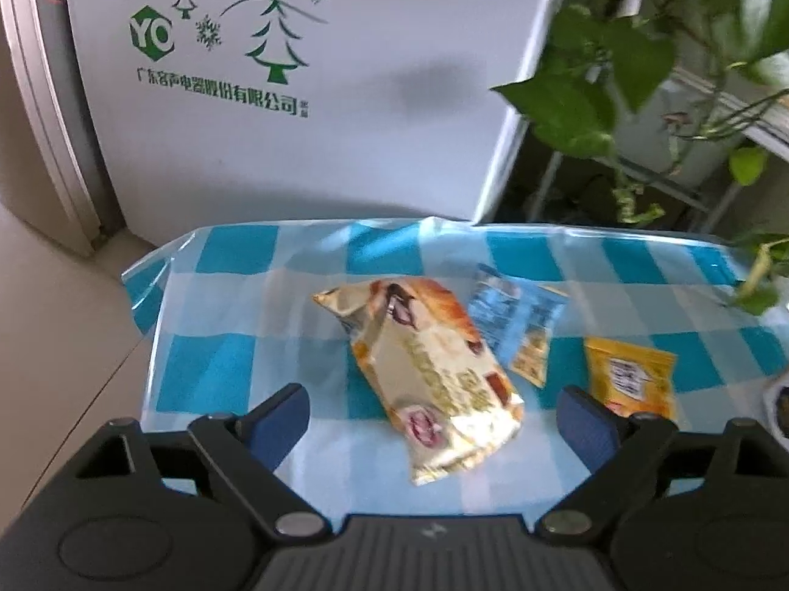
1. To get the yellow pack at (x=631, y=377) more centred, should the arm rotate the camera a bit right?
yes
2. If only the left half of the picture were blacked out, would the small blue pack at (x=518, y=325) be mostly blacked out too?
no
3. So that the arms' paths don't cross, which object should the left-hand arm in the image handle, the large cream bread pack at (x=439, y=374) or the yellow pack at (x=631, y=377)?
the large cream bread pack
